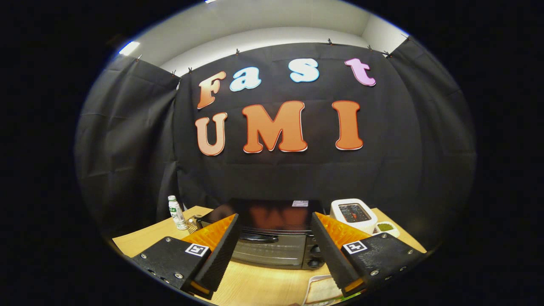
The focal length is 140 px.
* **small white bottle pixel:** (176, 213)
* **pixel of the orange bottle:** not in this picture
